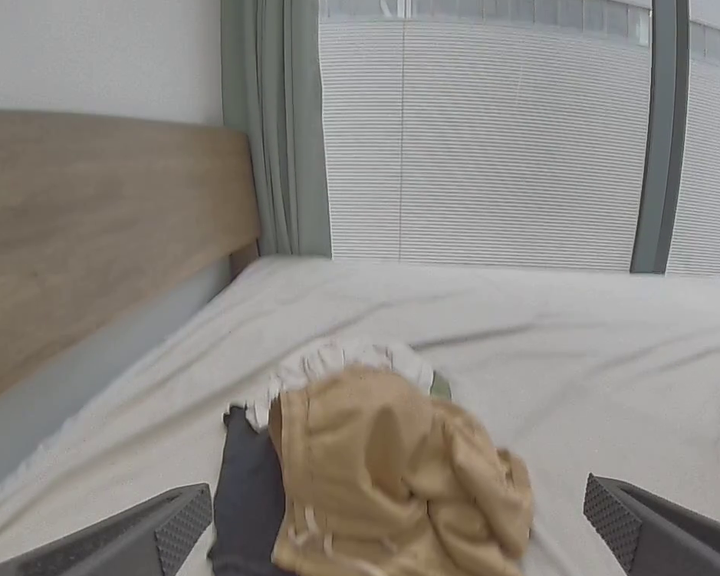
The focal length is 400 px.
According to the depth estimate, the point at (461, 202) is 150.6 cm from the camera.
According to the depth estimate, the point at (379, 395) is 39.3 cm from the camera.
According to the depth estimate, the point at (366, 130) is 146.7 cm from the camera.
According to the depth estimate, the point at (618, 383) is 66.0 cm from the camera.
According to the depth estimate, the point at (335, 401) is 39.3 cm from the camera.
